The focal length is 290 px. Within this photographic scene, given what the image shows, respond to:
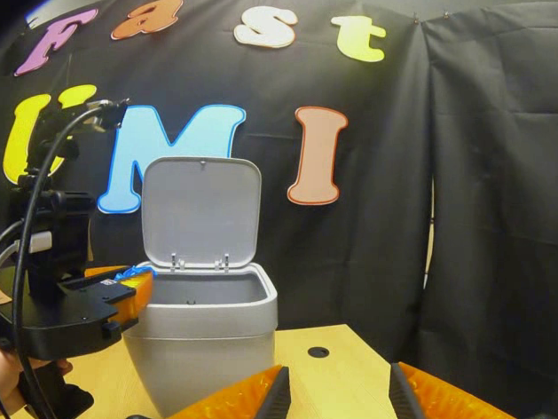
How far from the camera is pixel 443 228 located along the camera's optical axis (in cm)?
70.3

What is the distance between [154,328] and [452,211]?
0.757m

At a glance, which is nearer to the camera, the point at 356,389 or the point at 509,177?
the point at 356,389

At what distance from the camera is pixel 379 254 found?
828 millimetres

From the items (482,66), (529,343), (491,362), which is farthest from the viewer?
(482,66)

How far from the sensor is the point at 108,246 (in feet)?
2.055

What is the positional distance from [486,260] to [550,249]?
188mm

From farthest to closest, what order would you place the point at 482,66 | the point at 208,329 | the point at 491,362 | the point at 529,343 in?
the point at 482,66 > the point at 491,362 > the point at 529,343 > the point at 208,329

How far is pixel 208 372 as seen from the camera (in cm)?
26.8

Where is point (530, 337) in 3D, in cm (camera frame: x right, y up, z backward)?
(56.2, -31.8, -38.3)

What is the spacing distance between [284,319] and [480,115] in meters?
0.880

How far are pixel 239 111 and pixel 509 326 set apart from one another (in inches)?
35.85

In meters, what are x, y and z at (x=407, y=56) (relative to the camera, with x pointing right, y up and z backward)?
(0.413, 0.655, -0.806)

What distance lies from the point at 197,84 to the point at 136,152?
0.249 metres

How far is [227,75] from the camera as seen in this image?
2.264 ft

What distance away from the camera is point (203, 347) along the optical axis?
0.265 metres

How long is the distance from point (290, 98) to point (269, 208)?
351 millimetres

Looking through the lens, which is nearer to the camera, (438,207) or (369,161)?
(438,207)

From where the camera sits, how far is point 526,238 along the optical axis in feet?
1.464

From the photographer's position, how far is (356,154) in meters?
0.811

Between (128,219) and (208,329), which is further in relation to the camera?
(128,219)

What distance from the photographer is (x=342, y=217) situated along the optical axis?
0.824 metres

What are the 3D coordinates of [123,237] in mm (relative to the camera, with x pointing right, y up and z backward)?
(-398, -62, -636)
